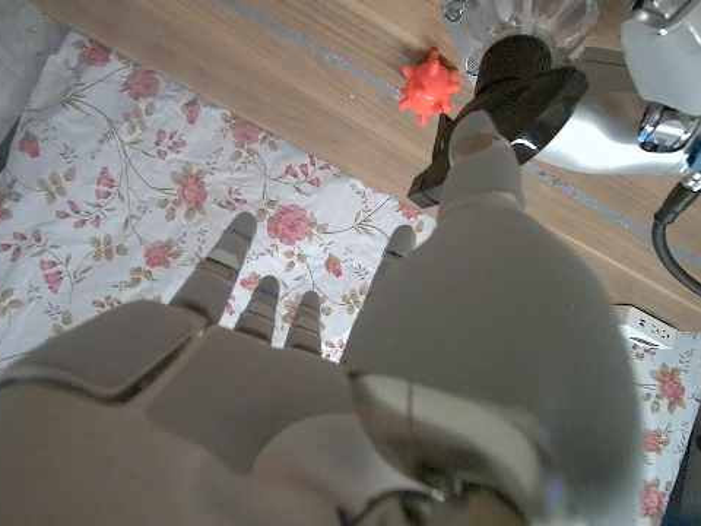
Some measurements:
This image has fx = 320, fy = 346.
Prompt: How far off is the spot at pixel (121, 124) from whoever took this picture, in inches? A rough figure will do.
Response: 23 in

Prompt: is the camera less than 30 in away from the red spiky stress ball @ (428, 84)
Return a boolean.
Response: true

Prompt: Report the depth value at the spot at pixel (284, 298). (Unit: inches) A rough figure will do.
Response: 25 in

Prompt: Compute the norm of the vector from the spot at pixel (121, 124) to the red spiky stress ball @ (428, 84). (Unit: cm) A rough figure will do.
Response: 57 cm

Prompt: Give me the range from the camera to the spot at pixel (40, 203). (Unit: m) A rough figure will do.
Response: 0.55 m

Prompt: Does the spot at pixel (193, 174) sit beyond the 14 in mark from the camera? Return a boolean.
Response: true

